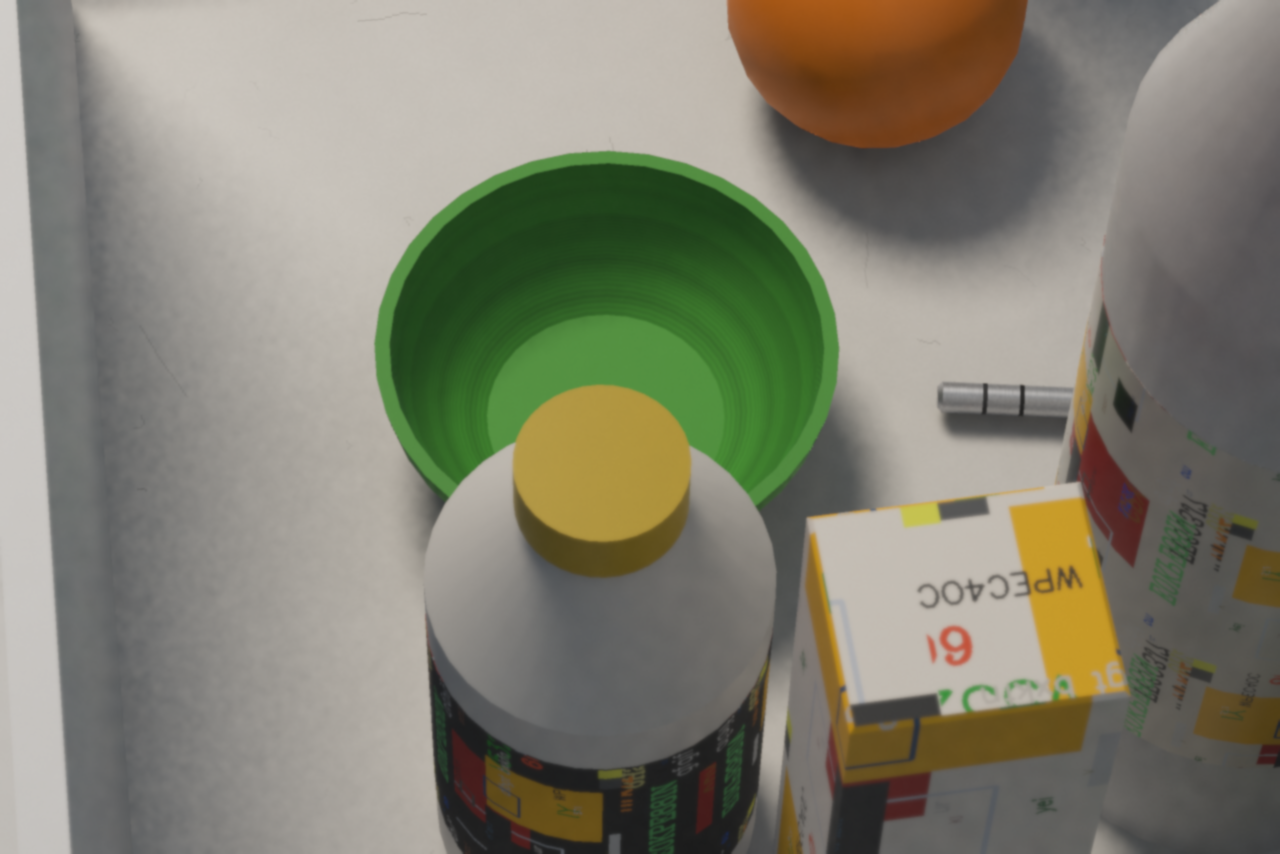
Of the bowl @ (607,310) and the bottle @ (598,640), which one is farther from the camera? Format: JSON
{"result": "bowl"}
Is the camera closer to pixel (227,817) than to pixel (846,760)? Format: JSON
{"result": false}
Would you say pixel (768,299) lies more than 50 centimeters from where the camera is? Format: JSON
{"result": true}
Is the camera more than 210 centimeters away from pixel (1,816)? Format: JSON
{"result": false}
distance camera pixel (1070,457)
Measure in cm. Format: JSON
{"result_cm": 78.7}
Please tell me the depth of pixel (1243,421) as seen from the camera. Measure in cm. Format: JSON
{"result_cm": 71.5}
